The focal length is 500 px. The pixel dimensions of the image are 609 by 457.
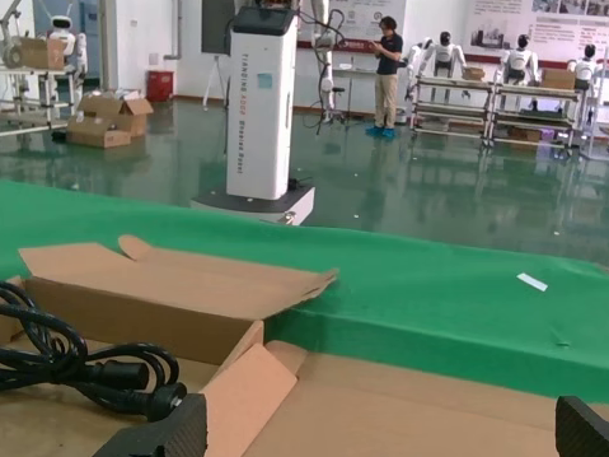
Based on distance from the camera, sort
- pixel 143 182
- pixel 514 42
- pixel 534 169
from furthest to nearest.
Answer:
pixel 514 42
pixel 534 169
pixel 143 182

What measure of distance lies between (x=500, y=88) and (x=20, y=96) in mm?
5068

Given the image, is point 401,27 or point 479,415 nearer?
point 479,415

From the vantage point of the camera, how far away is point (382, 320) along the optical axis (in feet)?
1.777

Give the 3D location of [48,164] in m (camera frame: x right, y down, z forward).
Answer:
(-2.050, -0.518, 4.135)

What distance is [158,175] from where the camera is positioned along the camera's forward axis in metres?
4.029

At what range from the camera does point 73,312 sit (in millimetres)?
504

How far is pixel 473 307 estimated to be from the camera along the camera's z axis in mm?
582

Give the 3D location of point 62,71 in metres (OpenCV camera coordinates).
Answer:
(-2.355, -1.535, 4.955)

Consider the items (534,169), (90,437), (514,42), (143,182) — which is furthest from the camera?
(514,42)

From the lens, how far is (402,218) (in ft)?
10.966

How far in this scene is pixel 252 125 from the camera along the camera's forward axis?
2.559 metres

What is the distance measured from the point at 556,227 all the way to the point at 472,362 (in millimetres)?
3248

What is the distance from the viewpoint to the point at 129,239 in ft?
2.355

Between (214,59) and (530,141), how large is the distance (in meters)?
4.334

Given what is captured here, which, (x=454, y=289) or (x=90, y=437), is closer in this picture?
(x=90, y=437)

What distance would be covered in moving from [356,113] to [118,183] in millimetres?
3572

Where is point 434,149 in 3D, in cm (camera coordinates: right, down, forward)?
(143.4, -87.1, 537.2)

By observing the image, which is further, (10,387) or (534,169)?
(534,169)

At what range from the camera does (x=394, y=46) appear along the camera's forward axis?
19.065 ft

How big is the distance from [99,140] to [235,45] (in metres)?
2.869

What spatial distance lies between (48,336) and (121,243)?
28.0cm

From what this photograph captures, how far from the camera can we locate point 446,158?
5.034 metres
